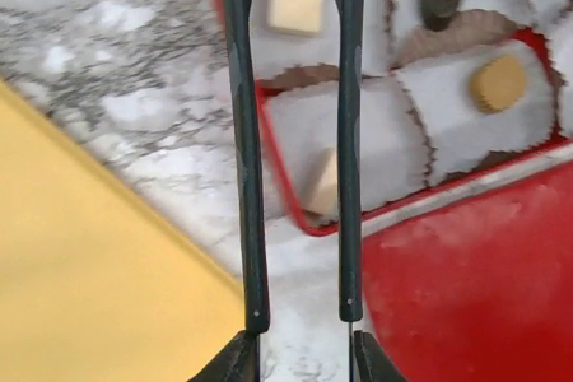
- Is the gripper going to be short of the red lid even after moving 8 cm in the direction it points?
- Yes
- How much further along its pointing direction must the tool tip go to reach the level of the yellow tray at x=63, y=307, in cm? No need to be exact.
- Approximately 10 cm
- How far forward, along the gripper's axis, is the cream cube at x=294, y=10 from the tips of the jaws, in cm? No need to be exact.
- Approximately 20 cm
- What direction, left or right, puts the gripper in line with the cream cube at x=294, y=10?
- Left
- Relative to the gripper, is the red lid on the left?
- No
